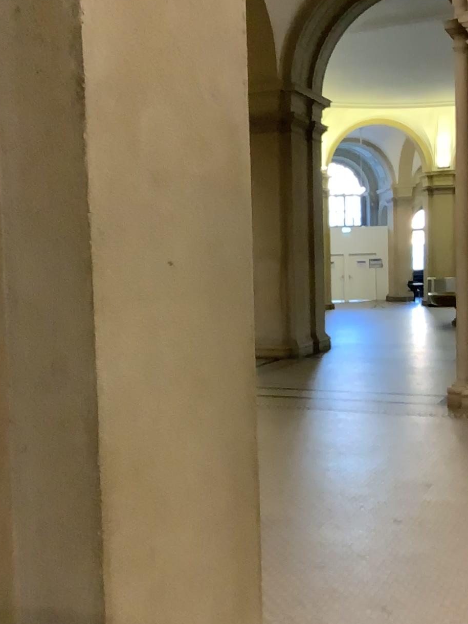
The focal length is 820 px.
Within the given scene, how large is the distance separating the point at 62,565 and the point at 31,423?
0.25 m

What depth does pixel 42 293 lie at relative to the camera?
4.58 ft

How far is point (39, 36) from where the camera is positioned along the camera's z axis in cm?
137

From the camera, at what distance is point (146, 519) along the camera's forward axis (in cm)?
152

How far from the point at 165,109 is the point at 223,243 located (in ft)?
1.07

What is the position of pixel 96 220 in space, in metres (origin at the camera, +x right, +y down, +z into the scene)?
(-0.23, -0.15, 1.36)

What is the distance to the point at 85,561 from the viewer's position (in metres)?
1.39

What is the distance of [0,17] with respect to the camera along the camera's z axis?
1381mm

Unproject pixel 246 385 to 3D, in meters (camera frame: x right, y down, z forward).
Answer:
(0.03, 0.17, 1.88)

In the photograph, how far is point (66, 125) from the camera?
4.43 feet

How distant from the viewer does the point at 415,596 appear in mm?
3932

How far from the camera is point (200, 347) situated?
170 cm

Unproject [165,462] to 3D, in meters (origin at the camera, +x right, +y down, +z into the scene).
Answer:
(-0.13, 0.29, 1.58)

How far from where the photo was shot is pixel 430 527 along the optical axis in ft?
15.9
